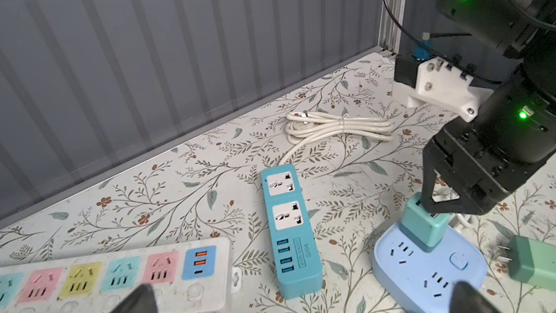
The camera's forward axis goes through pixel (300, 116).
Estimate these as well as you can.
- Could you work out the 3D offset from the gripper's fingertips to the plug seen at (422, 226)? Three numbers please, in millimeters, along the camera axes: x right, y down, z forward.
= (125, 53, 235)
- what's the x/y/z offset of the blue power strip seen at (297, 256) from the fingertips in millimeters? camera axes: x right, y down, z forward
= (-5, 89, 255)
